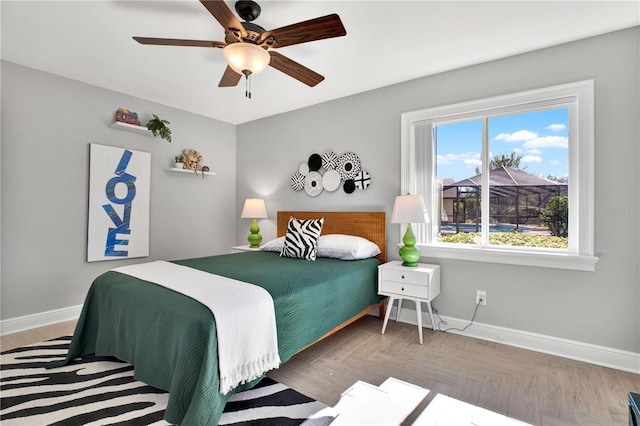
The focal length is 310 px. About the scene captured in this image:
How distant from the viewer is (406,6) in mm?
2021

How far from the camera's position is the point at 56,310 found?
10.3ft

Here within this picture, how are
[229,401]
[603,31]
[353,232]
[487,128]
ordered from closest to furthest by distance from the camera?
[229,401]
[603,31]
[487,128]
[353,232]

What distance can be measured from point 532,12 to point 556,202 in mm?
1439

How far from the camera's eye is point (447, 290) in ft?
9.76

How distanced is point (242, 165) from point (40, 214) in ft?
8.09

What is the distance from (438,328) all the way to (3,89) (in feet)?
14.9

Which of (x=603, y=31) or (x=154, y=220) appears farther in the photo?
(x=154, y=220)

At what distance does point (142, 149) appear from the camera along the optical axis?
3766mm

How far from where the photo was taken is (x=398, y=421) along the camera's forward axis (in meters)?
1.53

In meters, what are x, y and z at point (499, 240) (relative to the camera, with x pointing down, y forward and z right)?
(0.25, 2.84, 1.63)

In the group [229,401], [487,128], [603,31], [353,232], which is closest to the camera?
[229,401]

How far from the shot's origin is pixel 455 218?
307 centimetres

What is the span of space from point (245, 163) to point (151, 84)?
172cm

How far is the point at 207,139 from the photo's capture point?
4.50m

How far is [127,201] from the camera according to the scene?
3.59m

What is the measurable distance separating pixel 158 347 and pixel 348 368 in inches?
49.4

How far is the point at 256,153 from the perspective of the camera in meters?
4.63

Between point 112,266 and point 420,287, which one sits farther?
point 112,266

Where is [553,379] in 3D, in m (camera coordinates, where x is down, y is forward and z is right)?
(1.11, 2.09, 1.56)

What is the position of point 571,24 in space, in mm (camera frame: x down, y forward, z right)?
(-1325, 2203, 1768)

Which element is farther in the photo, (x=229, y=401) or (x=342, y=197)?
(x=342, y=197)

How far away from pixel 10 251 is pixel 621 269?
198 inches
